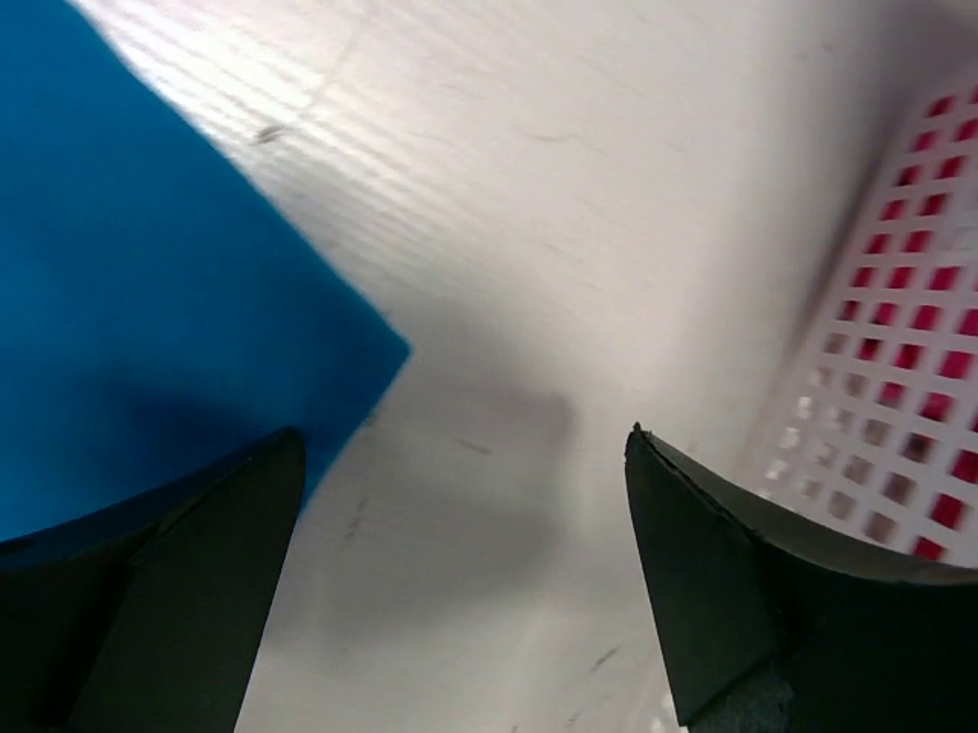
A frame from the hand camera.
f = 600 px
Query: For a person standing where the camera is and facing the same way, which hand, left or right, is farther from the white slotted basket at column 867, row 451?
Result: Left
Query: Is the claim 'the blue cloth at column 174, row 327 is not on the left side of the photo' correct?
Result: No
